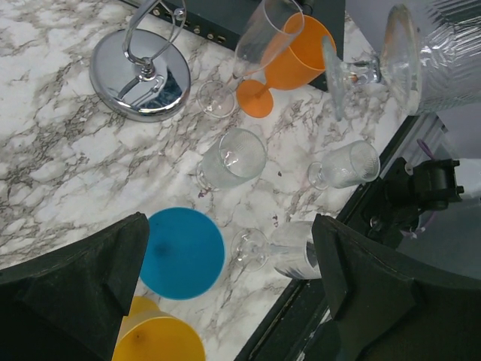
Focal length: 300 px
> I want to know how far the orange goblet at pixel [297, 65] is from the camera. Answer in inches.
15.2 inches
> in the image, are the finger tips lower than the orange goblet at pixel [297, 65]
Yes
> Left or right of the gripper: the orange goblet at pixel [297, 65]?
Right
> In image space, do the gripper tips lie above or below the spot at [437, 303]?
Above
